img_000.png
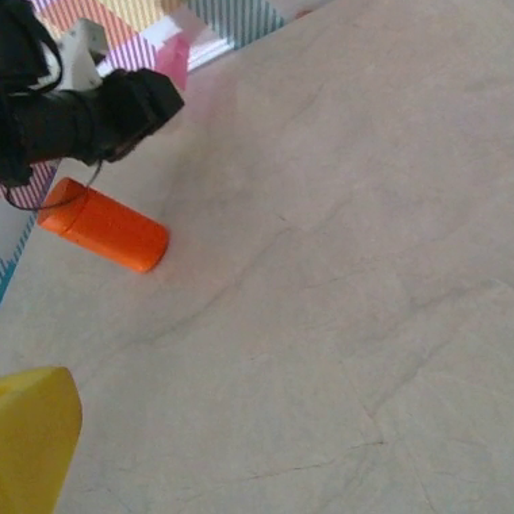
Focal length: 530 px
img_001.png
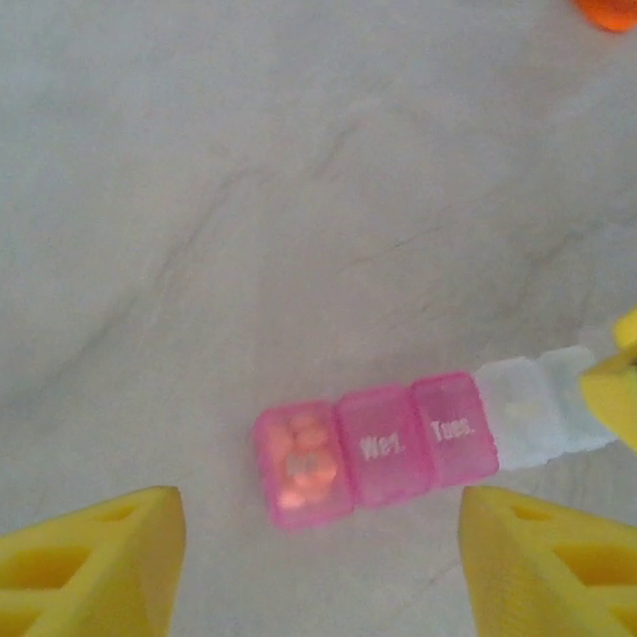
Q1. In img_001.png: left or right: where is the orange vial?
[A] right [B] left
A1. A

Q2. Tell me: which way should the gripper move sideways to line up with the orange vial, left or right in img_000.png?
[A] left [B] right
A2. A

